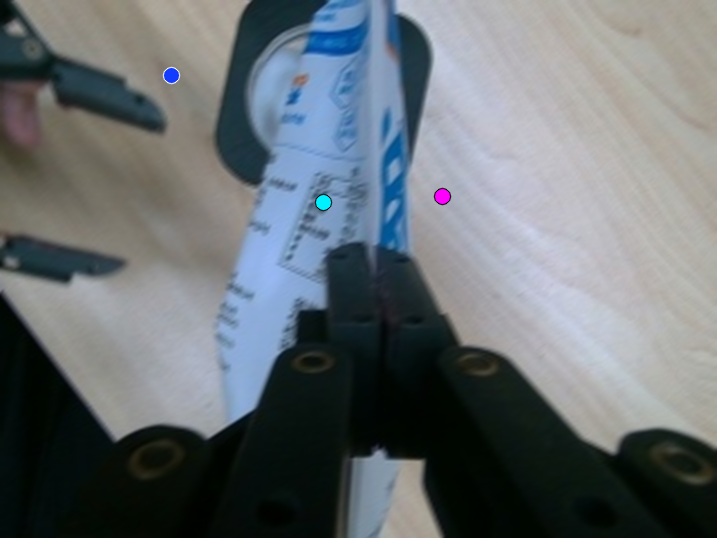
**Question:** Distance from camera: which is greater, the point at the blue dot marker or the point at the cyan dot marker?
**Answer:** The point at the blue dot marker

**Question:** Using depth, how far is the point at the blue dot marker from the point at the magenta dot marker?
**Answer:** Roughly 15.9 cm

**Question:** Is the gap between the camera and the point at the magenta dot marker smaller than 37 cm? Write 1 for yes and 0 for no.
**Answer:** 1

